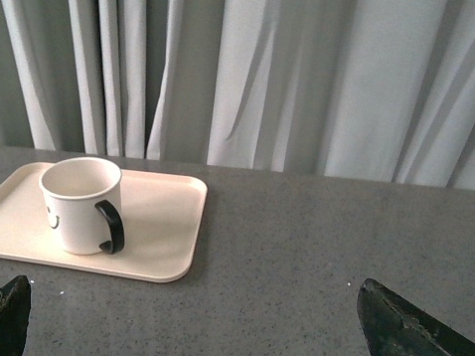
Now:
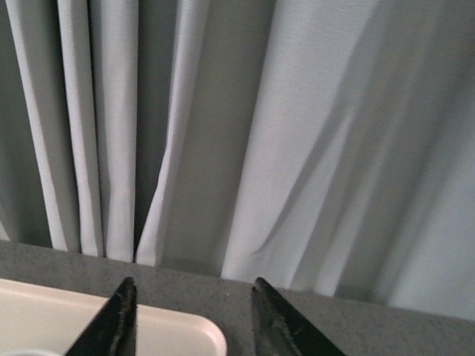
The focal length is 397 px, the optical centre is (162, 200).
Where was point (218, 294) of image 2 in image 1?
[203, 172]
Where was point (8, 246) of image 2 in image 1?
[55, 153]
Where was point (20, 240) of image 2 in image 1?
[62, 148]
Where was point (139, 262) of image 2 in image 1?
[148, 157]
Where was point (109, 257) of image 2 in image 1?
[127, 155]
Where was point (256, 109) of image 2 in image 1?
[221, 33]
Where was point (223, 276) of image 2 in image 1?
[207, 163]
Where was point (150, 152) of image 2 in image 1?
[155, 70]
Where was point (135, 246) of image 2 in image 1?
[146, 144]
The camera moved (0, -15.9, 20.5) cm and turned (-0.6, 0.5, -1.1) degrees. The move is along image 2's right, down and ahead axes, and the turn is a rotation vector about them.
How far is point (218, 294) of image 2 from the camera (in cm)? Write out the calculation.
In image 1: (203, 172)
Lens distortion: small
With the camera's turn undone = (203, 172) rotated by (0.6, -0.5, 1.1) degrees = (200, 169)
Shift in y = 169 - 294 = -125 px
Pixels from centre = 169 - 200 = -31 px
Depth = (focal length · move down - pixels from centre · move ahead) / shift = (397 · (-15.9) - (-31) · 20.5) / (-125) = (-6312.3 - (-635.5)) / (-125) = -5676.8 / (-125) = 45.4 cm
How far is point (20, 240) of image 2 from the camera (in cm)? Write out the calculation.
In image 1: (62, 148)
Lens distortion: small
With the camera's turn undone = (62, 148) rotated by (0.6, -0.5, 1.1) degrees = (59, 142)
Shift in y = 142 - 240 = -98 px
Pixels from centre = 142 - 200 = -58 px
Depth = (focal length · move down - pixels from centre · move ahead) / shift = (397 · (-15.9) - (-58) · 20.5) / (-98) = (-6312.3 - (-1189)) / (-98) = -5123.3 / (-98) = 52.3 cm
